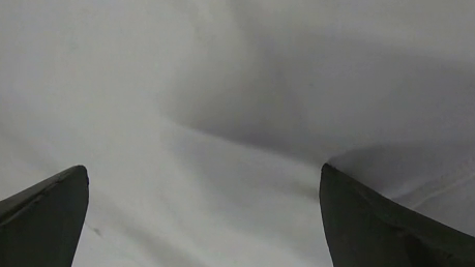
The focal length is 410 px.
How much more must the gripper move forward for its fingers to be level with the cloth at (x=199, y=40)?
=> 36 mm
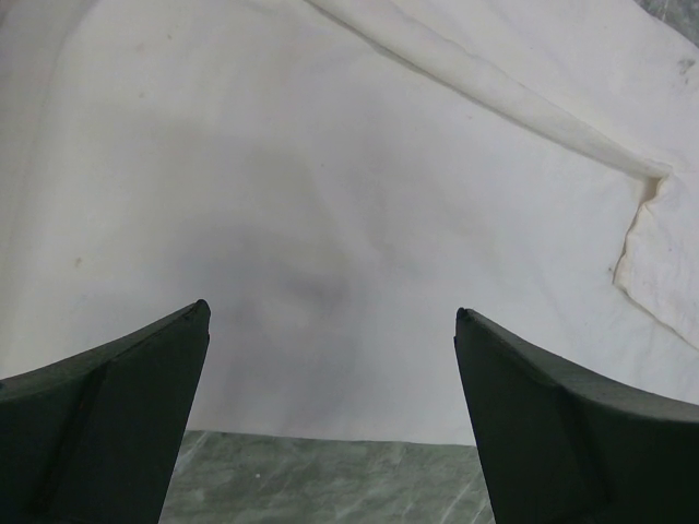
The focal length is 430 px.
How much more must the gripper move forward for its fingers to be level with the cloth at (x=341, y=171)?
=> 120 mm
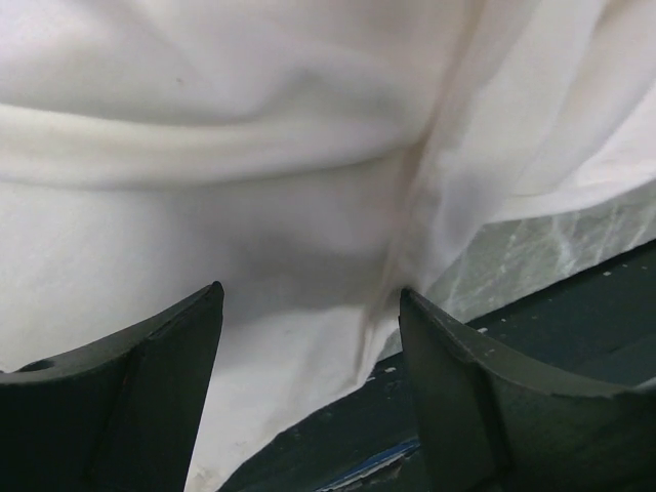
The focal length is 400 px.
How much more must the gripper move forward for its fingers to be level with the cloth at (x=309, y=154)?
=> 33 mm
